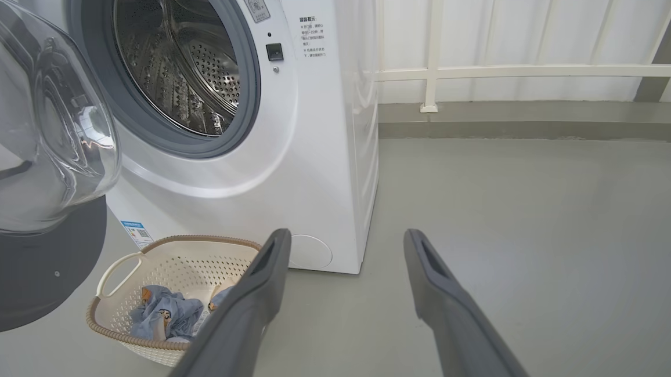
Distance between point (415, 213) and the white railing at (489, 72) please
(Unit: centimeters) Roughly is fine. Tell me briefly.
Point (415, 213) and the white railing at (489, 72) sit about 66 cm from each other.
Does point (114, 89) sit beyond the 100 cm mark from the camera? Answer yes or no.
No
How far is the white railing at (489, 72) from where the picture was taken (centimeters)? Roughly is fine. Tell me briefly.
The white railing at (489, 72) lies at roughly 104 cm from the camera.
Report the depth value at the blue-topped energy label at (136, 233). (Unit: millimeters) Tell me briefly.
From the lens, the blue-topped energy label at (136, 233) is about 680 mm away.
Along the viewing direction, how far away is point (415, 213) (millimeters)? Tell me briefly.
Point (415, 213) is at a depth of 779 mm.
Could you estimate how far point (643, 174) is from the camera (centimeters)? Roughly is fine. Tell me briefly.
From where the picture was taken, point (643, 174) is about 81 cm away.
